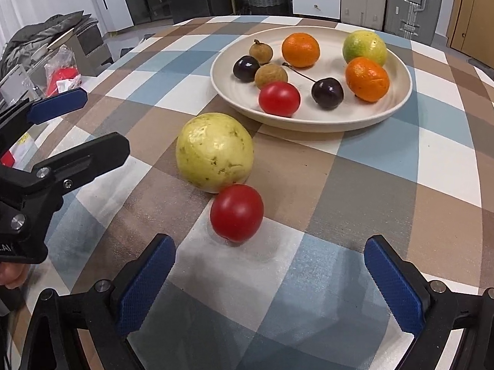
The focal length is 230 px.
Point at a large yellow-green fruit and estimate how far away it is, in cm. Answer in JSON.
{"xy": [215, 149], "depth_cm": 14.1}
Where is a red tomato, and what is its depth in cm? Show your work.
Pixel: (238, 211)
Endpoints: (224, 238), (249, 187)
Size in pixels = √((249 - 224)² + (238 - 187)²) = 57 px
True size ≈ 3.6 cm
Distance from the camera = focal length × true size / size in pixels = 230 × 3.6 / 57 = 14.5 cm
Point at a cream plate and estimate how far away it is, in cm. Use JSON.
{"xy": [356, 109], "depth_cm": 21.7}
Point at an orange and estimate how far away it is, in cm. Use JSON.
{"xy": [367, 78], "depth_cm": 19.4}
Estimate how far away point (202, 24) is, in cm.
44.6
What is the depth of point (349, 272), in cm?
13.4
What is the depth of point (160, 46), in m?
0.399
